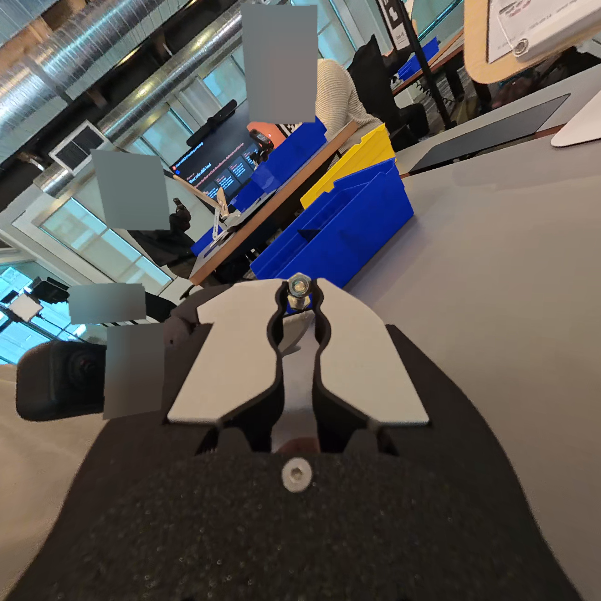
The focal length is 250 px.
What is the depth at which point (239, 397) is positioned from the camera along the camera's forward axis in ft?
0.223

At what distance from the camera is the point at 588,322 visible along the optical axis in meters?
0.177

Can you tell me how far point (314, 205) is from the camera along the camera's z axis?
22.60 inches

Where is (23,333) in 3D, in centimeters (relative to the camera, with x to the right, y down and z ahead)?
(-377.5, 45.4, 343.4)

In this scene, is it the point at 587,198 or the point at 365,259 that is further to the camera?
the point at 365,259

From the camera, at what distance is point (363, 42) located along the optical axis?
4.510 meters

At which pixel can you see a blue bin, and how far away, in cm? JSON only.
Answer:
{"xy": [341, 234], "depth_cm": 39.8}

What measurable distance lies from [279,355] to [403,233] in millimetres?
411

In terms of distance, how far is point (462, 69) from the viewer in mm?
3420

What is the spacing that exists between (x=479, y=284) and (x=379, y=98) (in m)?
1.485

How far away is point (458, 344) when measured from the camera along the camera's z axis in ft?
0.752

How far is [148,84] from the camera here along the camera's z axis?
11.556 ft

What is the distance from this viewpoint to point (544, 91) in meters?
0.442

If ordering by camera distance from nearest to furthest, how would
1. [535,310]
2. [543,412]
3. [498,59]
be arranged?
[543,412] → [535,310] → [498,59]

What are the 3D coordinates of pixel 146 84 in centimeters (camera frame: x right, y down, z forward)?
(-214.1, -301.4, 351.6)

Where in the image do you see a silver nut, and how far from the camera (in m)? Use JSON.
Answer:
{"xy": [298, 286], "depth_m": 0.142}

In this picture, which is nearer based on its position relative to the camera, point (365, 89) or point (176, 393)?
point (176, 393)

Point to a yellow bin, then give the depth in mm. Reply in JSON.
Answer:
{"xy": [357, 156], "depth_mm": 663}

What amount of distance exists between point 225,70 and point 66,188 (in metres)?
3.190

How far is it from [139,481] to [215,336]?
0.044m
